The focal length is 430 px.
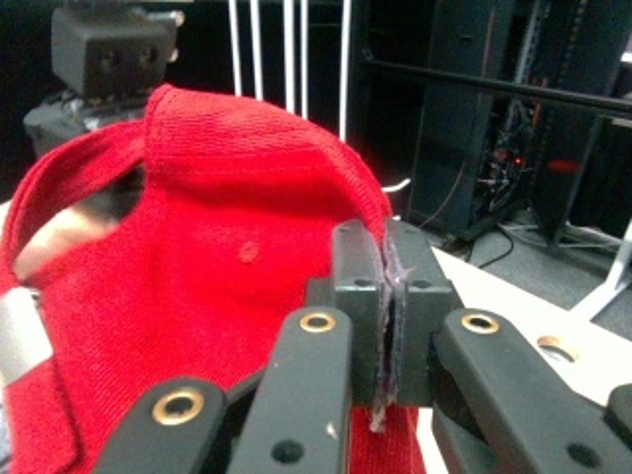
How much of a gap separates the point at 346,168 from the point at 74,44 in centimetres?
14.2

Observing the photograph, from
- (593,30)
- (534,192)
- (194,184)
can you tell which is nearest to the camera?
(194,184)

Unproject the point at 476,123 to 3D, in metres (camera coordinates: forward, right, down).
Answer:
(1.627, 0.620, -0.438)

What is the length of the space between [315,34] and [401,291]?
5.244 feet

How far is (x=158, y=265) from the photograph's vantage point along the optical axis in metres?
0.144

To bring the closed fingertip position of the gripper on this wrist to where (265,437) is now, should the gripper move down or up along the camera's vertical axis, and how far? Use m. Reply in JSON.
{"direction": "down", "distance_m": 0.017}

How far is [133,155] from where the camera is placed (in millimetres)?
140

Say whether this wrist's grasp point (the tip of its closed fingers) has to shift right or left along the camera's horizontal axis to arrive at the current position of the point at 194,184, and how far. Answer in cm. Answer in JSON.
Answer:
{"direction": "left", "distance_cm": 5.0}

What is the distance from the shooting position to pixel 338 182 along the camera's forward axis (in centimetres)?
12.1

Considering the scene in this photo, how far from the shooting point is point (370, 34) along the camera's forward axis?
5.341ft

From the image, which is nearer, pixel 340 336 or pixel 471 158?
pixel 340 336

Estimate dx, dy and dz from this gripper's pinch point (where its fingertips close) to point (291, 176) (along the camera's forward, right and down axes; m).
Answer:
(0.014, -0.020, -0.024)

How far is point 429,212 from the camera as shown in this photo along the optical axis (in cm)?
191.1

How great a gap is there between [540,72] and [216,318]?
220.3 cm

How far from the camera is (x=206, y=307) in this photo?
0.145 meters

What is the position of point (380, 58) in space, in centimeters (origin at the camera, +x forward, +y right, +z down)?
(166.7, 25.2, -70.0)

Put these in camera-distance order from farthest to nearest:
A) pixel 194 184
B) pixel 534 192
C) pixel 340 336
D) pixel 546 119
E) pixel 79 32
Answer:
pixel 534 192 > pixel 546 119 > pixel 79 32 > pixel 194 184 > pixel 340 336

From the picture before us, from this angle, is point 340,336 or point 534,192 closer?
point 340,336

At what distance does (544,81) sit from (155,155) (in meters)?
2.206

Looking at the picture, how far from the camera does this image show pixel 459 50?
5.251 feet

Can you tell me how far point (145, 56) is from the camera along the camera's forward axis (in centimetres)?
20.4

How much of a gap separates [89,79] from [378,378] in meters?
0.182

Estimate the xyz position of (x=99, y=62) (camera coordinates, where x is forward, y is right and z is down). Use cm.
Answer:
(18.9, -9.4, -7.6)

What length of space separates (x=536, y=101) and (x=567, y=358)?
2.864 feet

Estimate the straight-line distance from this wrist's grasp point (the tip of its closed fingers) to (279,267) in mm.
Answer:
36

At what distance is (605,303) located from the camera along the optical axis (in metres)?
1.557

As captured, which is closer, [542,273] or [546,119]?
[542,273]
